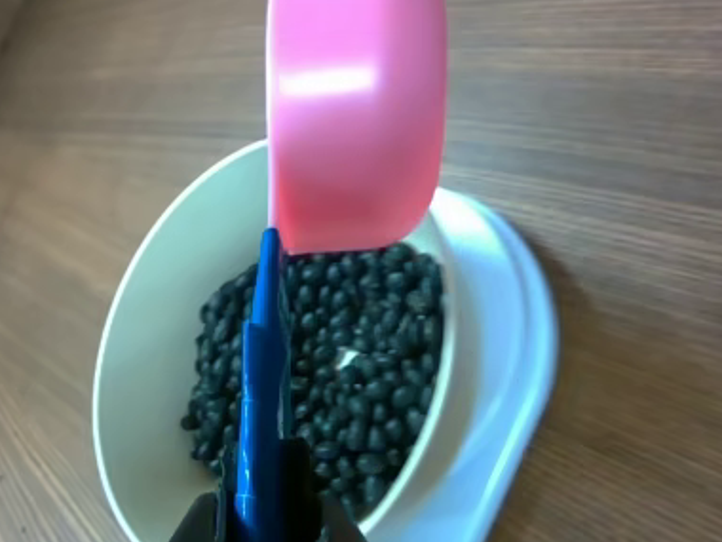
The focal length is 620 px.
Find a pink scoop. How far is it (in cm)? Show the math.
Location: (358, 31)
Endpoints: (268, 105), (445, 105)
Apparent size = 445 − 268 = 177 px
True size ≈ 3.5 cm
Depth = focal length × true size ÷ apparent size = 620 × 3.5 ÷ 177 = 12.3 cm
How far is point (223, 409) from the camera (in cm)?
26.7
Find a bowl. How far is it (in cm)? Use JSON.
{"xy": [196, 251], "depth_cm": 29.0}
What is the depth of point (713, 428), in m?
0.208
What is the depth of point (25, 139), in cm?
67.7
